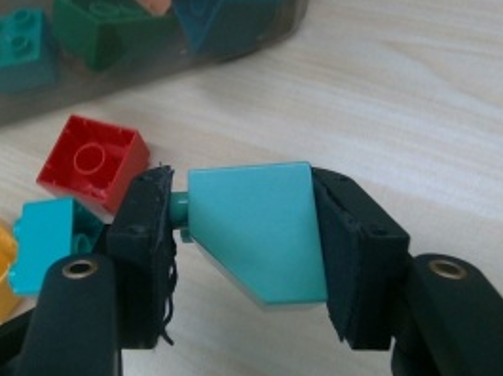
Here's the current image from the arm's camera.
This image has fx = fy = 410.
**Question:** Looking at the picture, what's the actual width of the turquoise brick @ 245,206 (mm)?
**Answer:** Approx. 28 millimetres.

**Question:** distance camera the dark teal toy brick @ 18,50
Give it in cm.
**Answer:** Approx. 15.4 centimetres.

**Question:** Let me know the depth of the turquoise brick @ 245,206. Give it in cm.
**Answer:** Approx. 9.8 centimetres.

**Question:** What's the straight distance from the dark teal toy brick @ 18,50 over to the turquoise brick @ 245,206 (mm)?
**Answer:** Approx. 111 millimetres.

